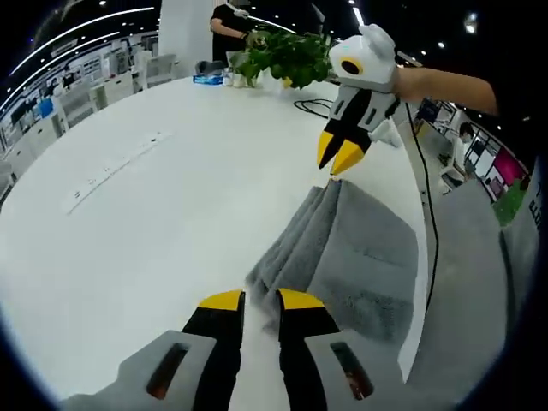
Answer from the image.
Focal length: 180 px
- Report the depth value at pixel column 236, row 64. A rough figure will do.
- Roughly 55 centimetres.
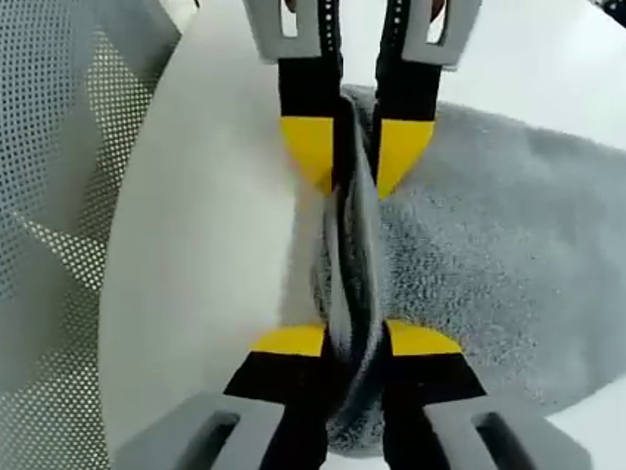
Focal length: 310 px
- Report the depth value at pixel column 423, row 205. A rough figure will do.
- Roughly 14 centimetres.
